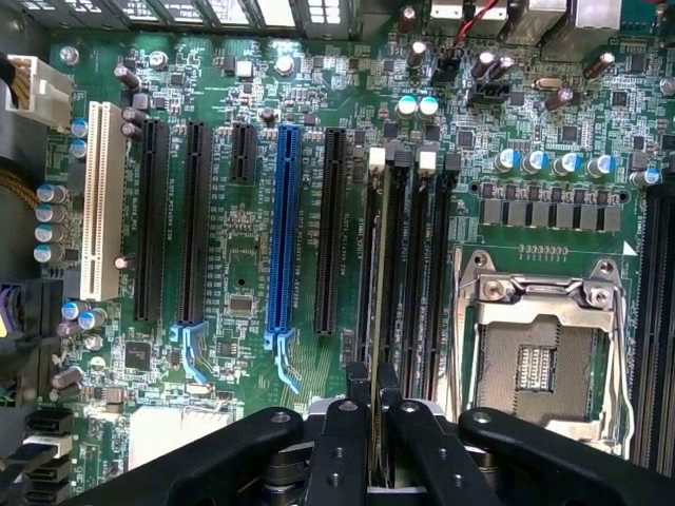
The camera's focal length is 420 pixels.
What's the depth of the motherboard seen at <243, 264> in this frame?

19.0 cm

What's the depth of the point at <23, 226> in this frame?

18.7 cm

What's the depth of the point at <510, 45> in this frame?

18.3 cm

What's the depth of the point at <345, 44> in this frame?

18.6 cm

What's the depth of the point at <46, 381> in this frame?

18.5 cm

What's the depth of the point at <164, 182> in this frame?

18.7 cm

